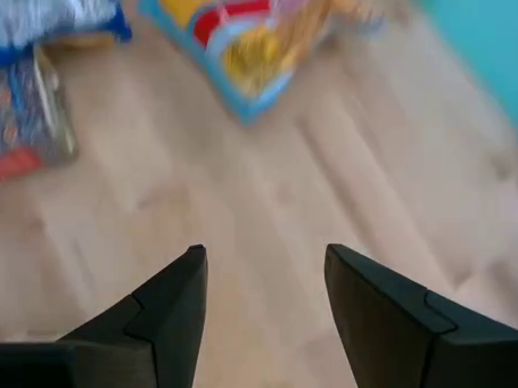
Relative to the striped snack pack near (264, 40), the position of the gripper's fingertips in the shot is lower.
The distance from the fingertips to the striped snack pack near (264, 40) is 161mm.
